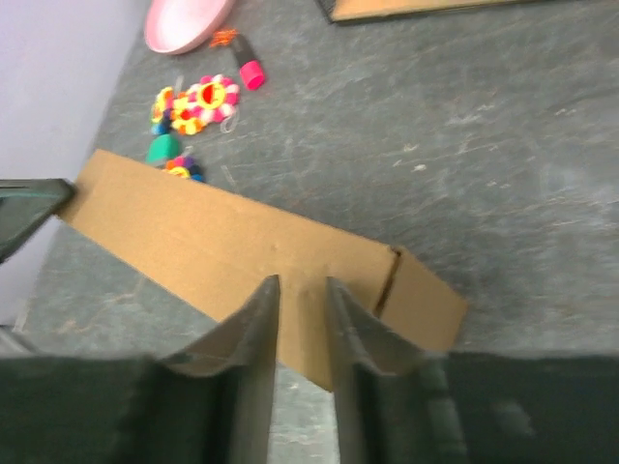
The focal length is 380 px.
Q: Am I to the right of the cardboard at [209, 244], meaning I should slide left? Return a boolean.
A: true
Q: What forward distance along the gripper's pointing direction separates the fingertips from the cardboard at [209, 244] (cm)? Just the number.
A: 4.2
